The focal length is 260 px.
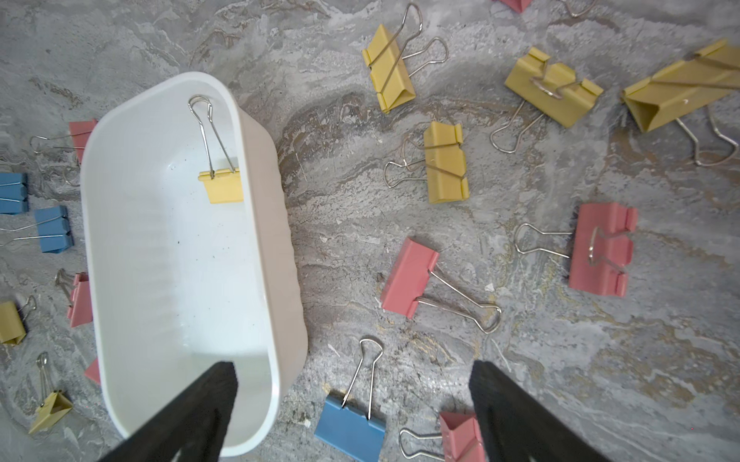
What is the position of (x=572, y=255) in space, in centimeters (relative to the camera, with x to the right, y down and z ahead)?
(14.4, 1.7, 17.1)

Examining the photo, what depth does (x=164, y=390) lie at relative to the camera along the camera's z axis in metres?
0.21

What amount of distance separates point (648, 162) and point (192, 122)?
35.3 centimetres

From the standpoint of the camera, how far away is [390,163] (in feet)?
0.68

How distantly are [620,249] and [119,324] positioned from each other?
1.181ft

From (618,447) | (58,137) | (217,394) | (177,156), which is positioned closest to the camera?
(217,394)

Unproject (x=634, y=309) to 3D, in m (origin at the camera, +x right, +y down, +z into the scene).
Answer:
(0.175, 0.048, 0.161)

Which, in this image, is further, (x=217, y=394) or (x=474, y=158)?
(x=474, y=158)

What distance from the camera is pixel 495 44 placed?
0.19m

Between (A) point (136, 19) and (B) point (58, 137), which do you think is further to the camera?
(B) point (58, 137)

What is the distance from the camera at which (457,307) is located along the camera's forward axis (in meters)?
0.19

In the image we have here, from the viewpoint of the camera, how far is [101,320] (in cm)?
20.2

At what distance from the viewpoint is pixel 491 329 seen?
18.1cm

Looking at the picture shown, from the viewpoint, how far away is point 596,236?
155 millimetres

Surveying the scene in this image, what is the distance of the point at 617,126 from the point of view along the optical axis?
0.17 metres

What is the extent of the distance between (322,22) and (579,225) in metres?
0.25

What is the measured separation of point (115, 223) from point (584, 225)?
352 millimetres

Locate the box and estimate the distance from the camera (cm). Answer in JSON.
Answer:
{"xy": [172, 280], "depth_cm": 25.3}
